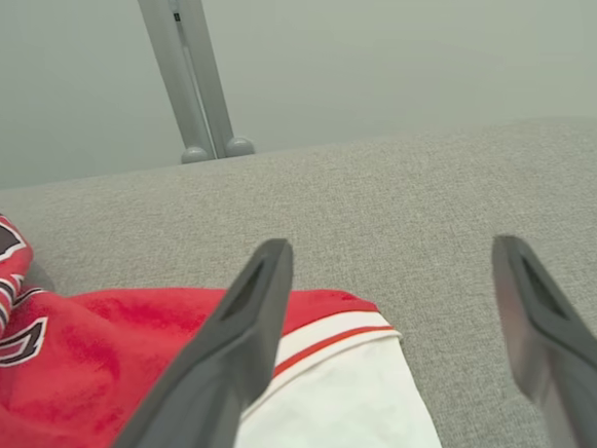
distance from camera to the spot at pixel x=2, y=412 in centimeters? Return JSON.
=> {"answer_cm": 20.4}
What's the depth to the spot at pixel x=43, y=219 in centimeters? Return JSON.
=> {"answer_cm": 37.2}
From the camera's point of view, how much farther is the spot at pixel x=182, y=88 than the spot at pixel x=32, y=215 in centimeters? Return JSON.
=> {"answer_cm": 31.0}
Do you think the spot at pixel x=569, y=276 or the spot at pixel x=307, y=403 is closer to the camera? Return JSON.
=> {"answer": "spot at pixel x=307, y=403"}
What distance is there between the spot at pixel x=307, y=403 and the spot at pixel x=43, y=219 in centimeters? Return JSON.
=> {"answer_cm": 25.3}
Tell me the distance from the camera to the spot at pixel x=440, y=352. Measure in centimeters. Return JSON.
=> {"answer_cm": 22.4}
Checking: how far is the spot at pixel x=440, y=352 from the spot at pixel x=569, y=276 in centimeters? Return JSON.
=> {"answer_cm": 8.9}
